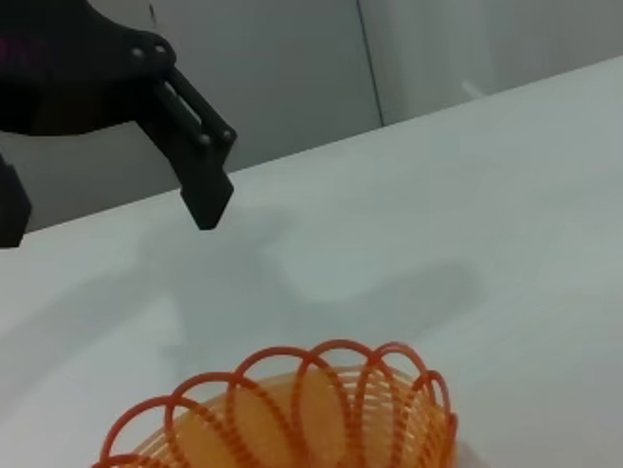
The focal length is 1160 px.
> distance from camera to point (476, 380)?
Around 21.1 inches
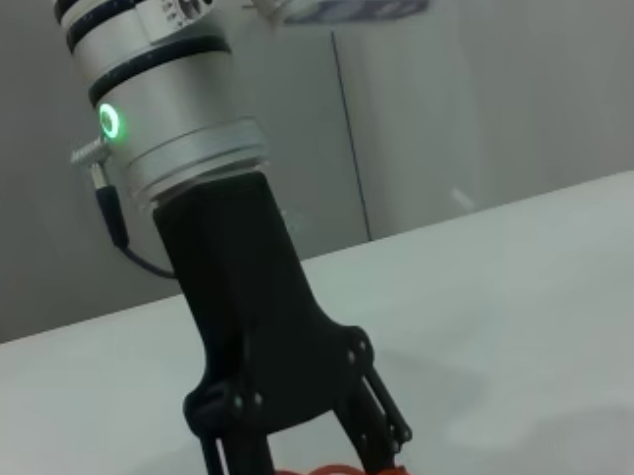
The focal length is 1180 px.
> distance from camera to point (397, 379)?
Around 25.5 inches
